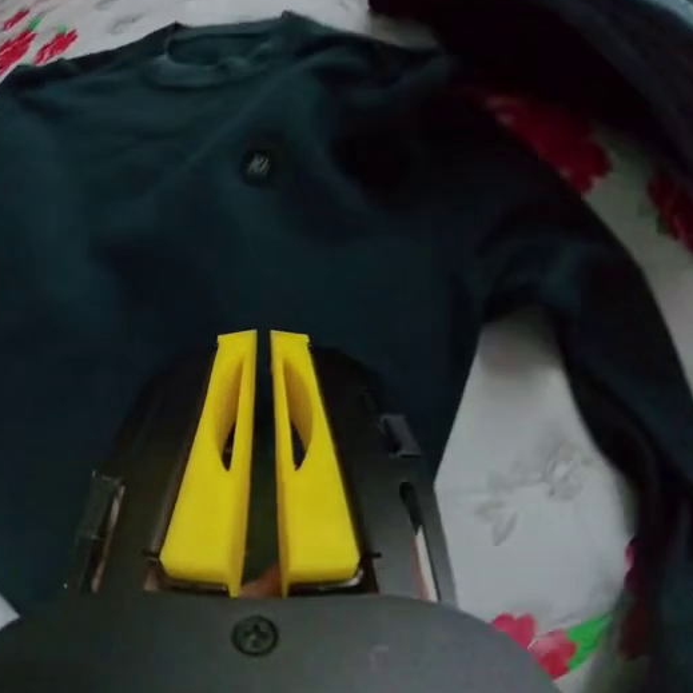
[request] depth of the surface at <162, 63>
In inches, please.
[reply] 10.7 in
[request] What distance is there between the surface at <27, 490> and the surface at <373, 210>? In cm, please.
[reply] 31.3 cm
